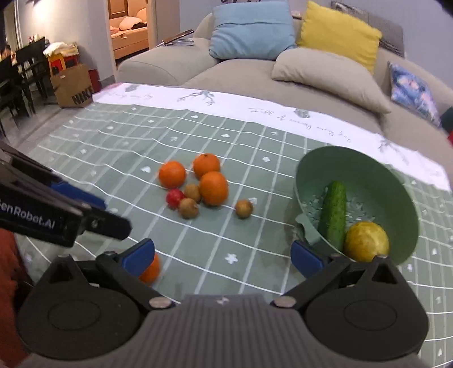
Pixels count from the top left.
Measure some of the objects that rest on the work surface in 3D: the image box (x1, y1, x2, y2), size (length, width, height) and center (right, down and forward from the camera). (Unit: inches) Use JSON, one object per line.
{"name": "small brown fruit", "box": [178, 198, 199, 219], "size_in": [1.0, 0.8, 0.9], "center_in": [-2.0, 1.4, 11.3]}
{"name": "orange fruit", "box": [199, 171, 228, 206], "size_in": [1.5, 1.3, 1.6], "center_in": [-0.7, 0.5, 11.8]}
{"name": "small brown fruit", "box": [235, 200, 253, 219], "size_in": [0.9, 0.7, 0.8], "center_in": [0.9, 1.5, 11.5]}
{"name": "small red fruit", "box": [166, 189, 185, 210], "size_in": [0.9, 0.9, 0.8], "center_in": [-2.9, 0.9, 11.7]}
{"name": "small brown fruit", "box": [184, 184, 201, 203], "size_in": [1.0, 0.7, 1.0], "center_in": [-1.9, 0.7, 12.0]}
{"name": "orange fruit", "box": [159, 161, 186, 189], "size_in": [1.5, 1.3, 1.3], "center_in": [-3.3, -0.4, 12.7]}

